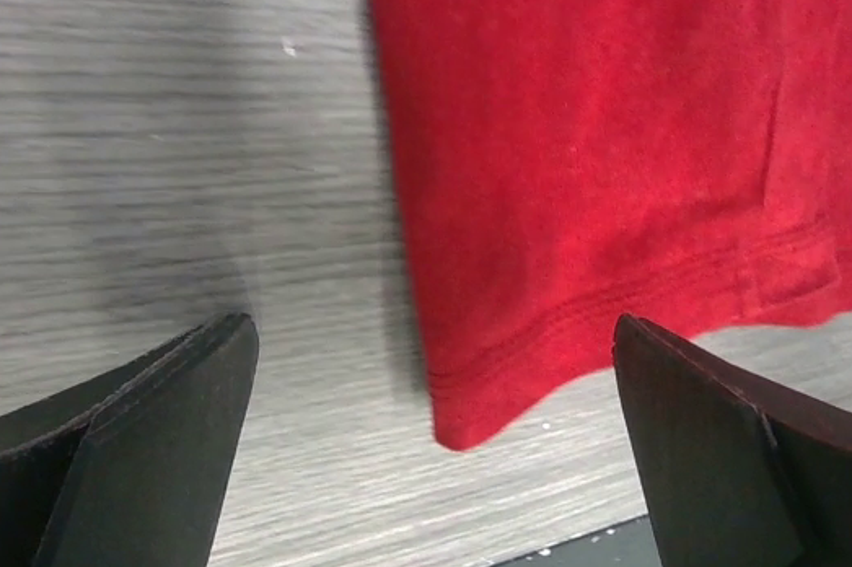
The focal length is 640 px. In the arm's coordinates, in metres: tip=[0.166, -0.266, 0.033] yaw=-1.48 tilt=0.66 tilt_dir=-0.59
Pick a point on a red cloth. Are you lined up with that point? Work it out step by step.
Red cloth: pixel (670, 75)
Spot straight below the gripper: (395, 295)
Offset right in the image ≈ 0.078 m
Offset up in the image ≈ 0.053 m
Image right, in the arm's axes = (cos(yaw), sin(yaw)) = (cos(-1.48), sin(-1.48)) = (0.091, -0.996)
Image up, in the arm's axes = (-sin(yaw), cos(yaw)) = (0.996, 0.091)
Move = offset right × image right + offset up × image up = 0.078 × (0.091, -0.996) + 0.053 × (0.996, 0.091) = (0.060, -0.073) m
Target = tip + move = (0.166, -0.266) + (0.060, -0.073) = (0.226, -0.339) m
Length of the move = √(0.060² + (-0.073)²) = 0.094 m
Lined up (within 0.02 m)? 0.094 ≥ 0.02, so no
